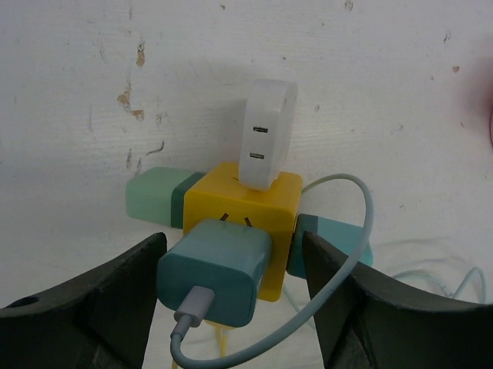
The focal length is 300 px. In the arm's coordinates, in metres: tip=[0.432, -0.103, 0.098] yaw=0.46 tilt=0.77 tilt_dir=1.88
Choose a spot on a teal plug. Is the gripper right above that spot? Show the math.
Teal plug: pixel (223, 257)
Going straight down, the gripper lands at: (234, 236)
Gap right in the picture: about -0.008 m
Gap up in the picture: about -0.002 m
Picture right, in the arm's axes = (cos(yaw), sin(yaw)) = (cos(0.46), sin(0.46)) = (0.896, 0.444)
Picture up, in the arm's axes = (-sin(yaw), cos(yaw)) = (-0.444, 0.896)
Move = gap right * picture right + gap up * picture up = -0.008 * (0.896, 0.444) + (-0.002) * (-0.444, 0.896) = (-0.006, -0.005) m
New position = tip + move = (0.432, -0.103) + (-0.006, -0.005) = (0.426, -0.108) m
Length of the move = sqrt((-0.006)^2 + (-0.005)^2) = 0.008 m
Lined up (within 0.02 m)? 0.008 < 0.02, so yes
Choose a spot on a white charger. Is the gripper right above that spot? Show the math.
White charger: pixel (269, 113)
Going straight down, the gripper lands at: (234, 236)
Gap right in the picture: about 0.015 m
Gap up in the picture: about 0.059 m
Picture right, in the arm's axes = (cos(yaw), sin(yaw)) = (cos(0.46), sin(0.46)) = (0.896, 0.444)
Picture up, in the arm's axes = (-sin(yaw), cos(yaw)) = (-0.444, 0.896)
Move = gap right * picture right + gap up * picture up = 0.015 * (0.896, 0.444) + 0.059 * (-0.444, 0.896) = (-0.013, 0.060) m
New position = tip + move = (0.432, -0.103) + (-0.013, 0.060) = (0.419, -0.043) m
Length of the move = sqrt((-0.013)^2 + 0.060^2) = 0.061 m
Lined up (within 0.02 m)? 0.061 >= 0.02, so no
